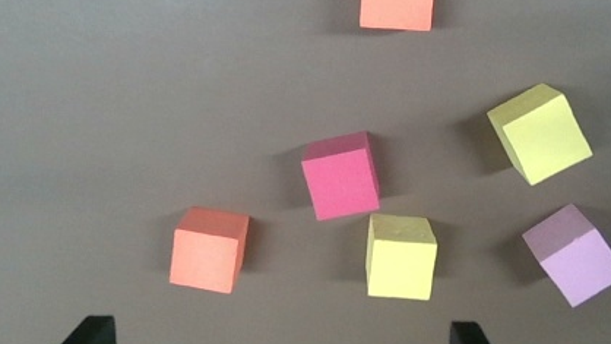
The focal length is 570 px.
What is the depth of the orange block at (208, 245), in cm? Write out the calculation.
Physical size: about 7.9 cm
Edge pixels: (202, 287), (215, 209)
Size in pixels = sqrt((215 - 202)^2 + (287 - 209)^2) = 79 px
Distance from the camera = focal length * physical size / size in pixels = 570 * 7.9 / 79 = 57.0 cm
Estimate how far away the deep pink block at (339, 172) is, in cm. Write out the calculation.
Physical size: about 7.5 cm
Edge pixels: (332, 138), (348, 214)
Size in pixels = sqrt((348 - 332)^2 + (214 - 138)^2) = 78 px
Distance from the camera = focal length * physical size / size in pixels = 570 * 7.5 / 78 = 54.8 cm
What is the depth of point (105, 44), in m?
0.557
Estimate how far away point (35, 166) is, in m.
0.595
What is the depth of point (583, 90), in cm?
54.5
